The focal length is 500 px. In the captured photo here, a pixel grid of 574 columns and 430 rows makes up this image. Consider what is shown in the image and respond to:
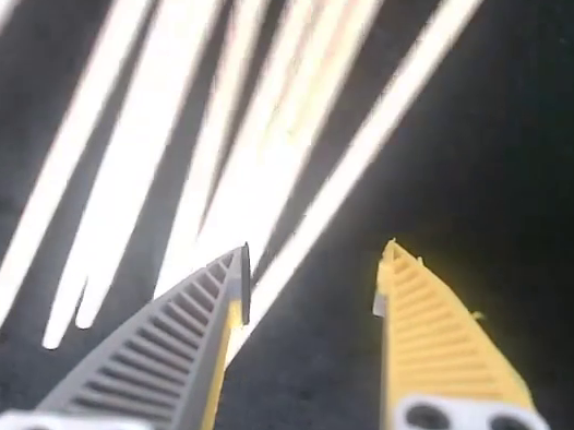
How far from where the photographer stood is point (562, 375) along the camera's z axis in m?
0.15

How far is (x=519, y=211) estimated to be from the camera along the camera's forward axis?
13.4 cm

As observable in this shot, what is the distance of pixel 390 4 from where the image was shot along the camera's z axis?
122mm

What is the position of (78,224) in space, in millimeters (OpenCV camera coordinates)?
(-60, 3, 145)

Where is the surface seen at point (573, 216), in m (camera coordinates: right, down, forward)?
(0.077, 0.000, 0.133)

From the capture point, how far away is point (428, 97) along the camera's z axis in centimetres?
12.8

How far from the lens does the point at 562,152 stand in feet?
0.42

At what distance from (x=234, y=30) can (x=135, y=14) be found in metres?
0.03

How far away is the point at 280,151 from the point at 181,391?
0.07 m

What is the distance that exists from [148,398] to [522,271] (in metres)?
0.10

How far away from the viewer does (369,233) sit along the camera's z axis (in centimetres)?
13.9

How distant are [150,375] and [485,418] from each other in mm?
54

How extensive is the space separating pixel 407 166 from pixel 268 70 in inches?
1.78

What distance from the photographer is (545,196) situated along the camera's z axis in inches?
5.20

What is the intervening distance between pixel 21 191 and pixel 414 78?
114 millimetres

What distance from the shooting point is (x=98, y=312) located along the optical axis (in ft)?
0.50

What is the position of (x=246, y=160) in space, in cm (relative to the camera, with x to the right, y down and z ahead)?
(-1.1, -1.5, 13.6)

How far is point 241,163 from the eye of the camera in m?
0.14
